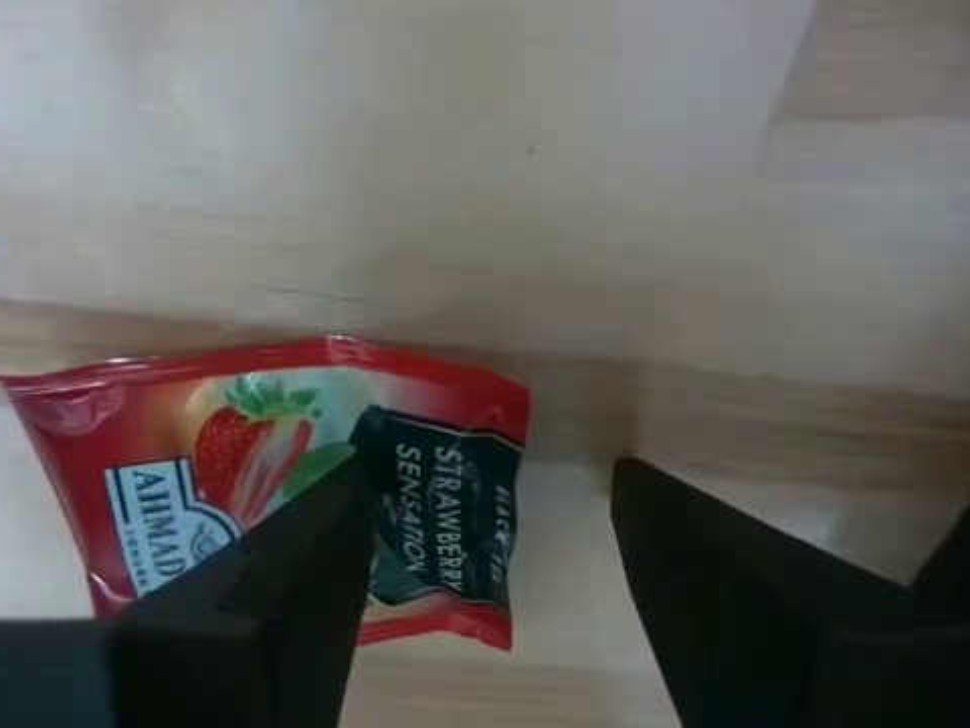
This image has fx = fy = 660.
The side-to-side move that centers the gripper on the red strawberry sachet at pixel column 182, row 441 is 1.9 in left.
